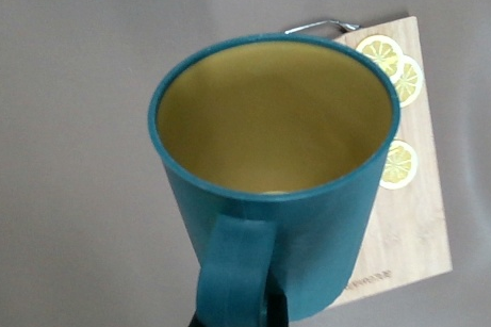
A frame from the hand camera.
width check, the cup vs 4.2 inches: is it wider -> No.
In the real world, how long is the cup? -> ~4.5 inches.
what depth is the cup at -> ~7.2 inches.
